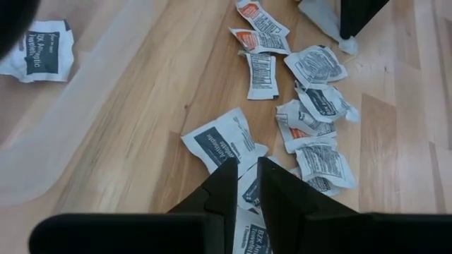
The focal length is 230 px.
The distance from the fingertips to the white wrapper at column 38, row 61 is 15.9 cm.
